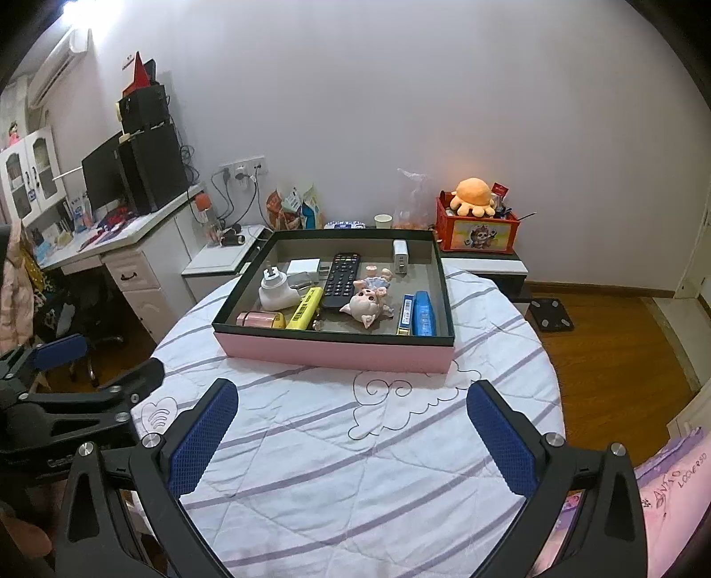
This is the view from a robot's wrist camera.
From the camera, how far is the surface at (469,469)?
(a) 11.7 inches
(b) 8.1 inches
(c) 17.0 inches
b
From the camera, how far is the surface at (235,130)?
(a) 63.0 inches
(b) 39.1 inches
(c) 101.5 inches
b
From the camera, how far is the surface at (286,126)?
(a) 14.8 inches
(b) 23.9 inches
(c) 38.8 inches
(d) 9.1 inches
c
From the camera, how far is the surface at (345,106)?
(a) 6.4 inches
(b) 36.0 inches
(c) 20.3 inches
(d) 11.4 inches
b
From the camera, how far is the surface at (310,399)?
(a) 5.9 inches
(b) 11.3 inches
b
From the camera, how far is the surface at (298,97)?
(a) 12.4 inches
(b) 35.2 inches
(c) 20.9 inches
b
